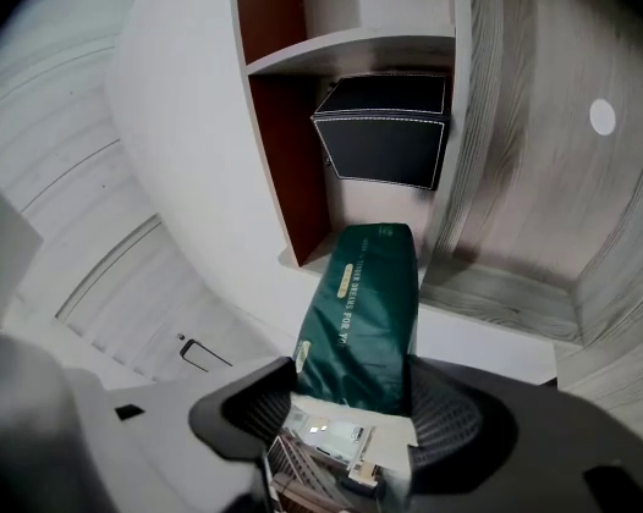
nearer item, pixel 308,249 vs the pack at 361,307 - The pack at 361,307
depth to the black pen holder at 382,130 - 0.133 m
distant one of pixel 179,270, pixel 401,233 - Pixel 179,270
